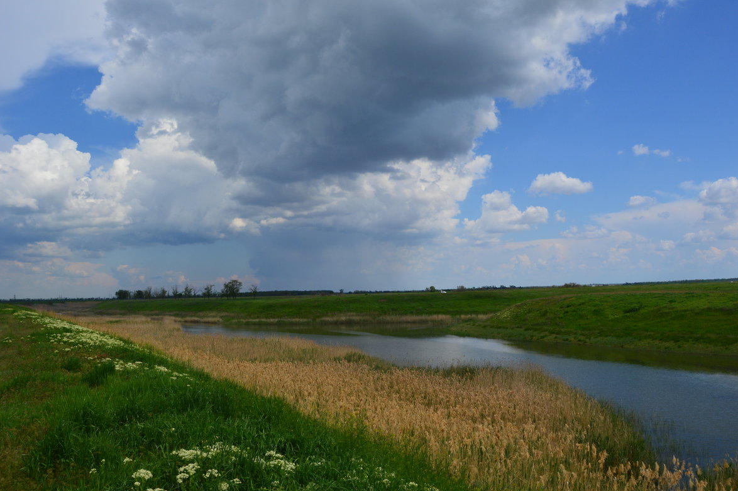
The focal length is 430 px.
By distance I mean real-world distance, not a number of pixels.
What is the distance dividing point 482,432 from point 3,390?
1325 cm

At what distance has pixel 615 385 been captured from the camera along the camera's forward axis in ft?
83.9

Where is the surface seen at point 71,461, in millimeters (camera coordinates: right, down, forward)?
(-4790, 3489, 6920)

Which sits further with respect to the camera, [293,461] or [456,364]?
[456,364]

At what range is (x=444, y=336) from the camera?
193ft

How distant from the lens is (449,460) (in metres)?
10.1

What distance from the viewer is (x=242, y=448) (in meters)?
7.32

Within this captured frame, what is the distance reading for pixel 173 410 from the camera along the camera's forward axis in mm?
9268

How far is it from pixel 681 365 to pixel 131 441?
37.3 m

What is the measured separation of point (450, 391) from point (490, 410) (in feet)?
9.45

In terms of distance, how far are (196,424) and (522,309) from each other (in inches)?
2762

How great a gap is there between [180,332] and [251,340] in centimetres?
1344

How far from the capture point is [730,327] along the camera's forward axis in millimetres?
39909

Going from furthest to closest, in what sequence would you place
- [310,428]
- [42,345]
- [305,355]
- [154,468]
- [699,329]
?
[699,329], [305,355], [42,345], [310,428], [154,468]

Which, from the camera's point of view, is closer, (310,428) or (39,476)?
(39,476)

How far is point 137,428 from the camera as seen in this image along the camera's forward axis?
8.16 m

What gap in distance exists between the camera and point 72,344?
19.7 m

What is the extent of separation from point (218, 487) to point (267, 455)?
1.17 m

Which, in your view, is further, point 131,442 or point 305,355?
point 305,355

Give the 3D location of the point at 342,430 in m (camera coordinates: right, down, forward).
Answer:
(-0.61, 4.36, 10.00)

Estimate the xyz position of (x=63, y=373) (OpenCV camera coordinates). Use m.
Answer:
(-9.87, 4.17, 13.89)

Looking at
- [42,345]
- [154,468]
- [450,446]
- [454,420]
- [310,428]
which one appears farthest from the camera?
[42,345]

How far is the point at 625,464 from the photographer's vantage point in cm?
1286
